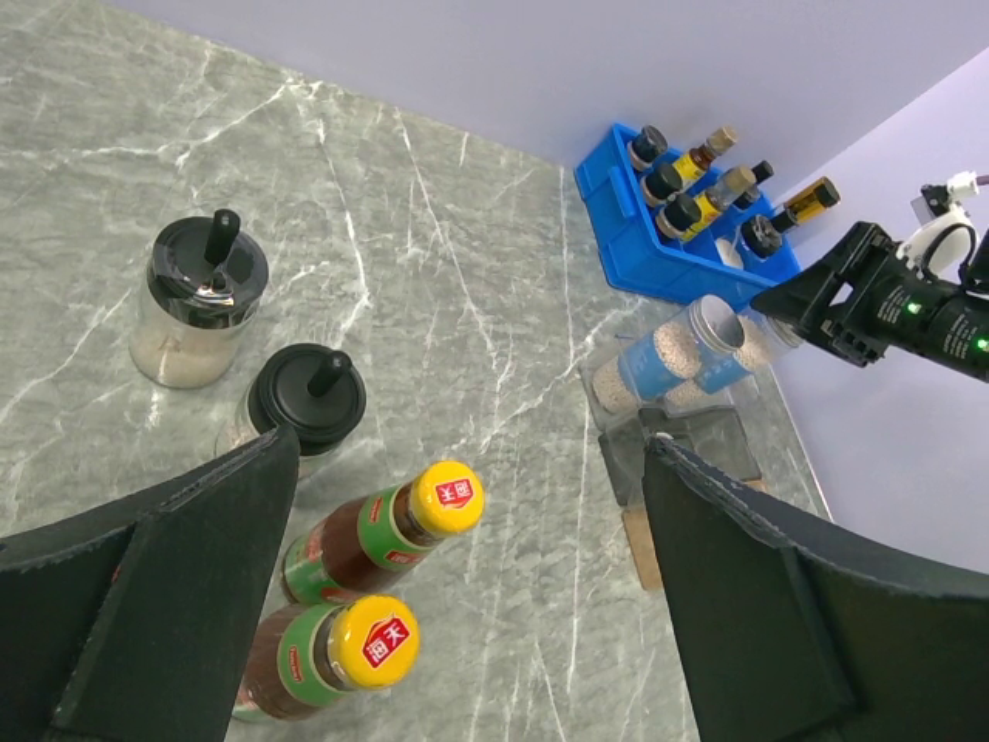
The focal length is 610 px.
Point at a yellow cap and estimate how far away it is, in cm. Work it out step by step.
Location: (376, 633)
Opposite edges: (331, 642), (419, 642)
Size in pixels = 419 - 331 = 88 px
True size ≈ 3.3 cm
Distance = focal length * true size / size in pixels = 610 * 3.3 / 88 = 22.9 cm
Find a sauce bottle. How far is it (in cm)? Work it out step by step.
Location: (376, 537)
Opposite edges: (355, 499), (406, 571)
Size in pixels = sqrt((406 - 355)^2 + (571 - 499)^2) = 88 px
True size ≈ 4.6 cm
Distance = focal length * true size / size in pixels = 610 * 4.6 / 88 = 31.9 cm
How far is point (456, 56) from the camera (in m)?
0.63
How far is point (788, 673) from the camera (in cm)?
7.6
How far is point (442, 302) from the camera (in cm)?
57.7
